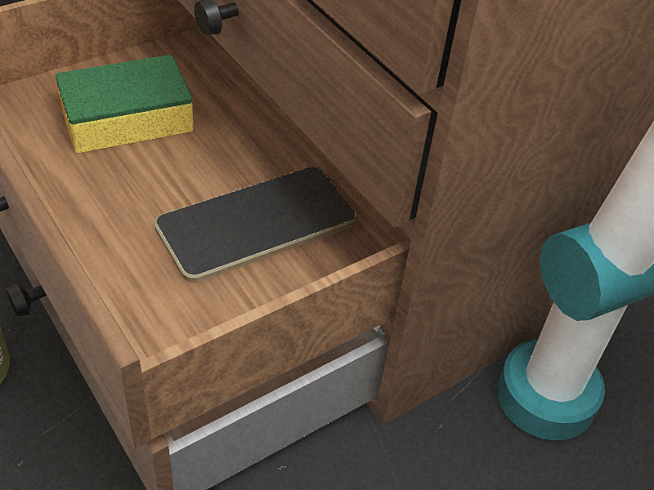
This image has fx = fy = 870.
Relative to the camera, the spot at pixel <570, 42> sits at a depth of 507 millimeters.
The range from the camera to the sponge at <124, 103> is 739 millimeters.
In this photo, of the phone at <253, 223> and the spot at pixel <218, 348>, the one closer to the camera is the spot at pixel <218, 348>.
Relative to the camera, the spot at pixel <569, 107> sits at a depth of 556 millimeters.
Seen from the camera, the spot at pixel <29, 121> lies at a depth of 772 millimeters.
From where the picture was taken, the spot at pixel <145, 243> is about 683 millimeters away.
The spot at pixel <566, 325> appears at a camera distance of 654 millimeters.
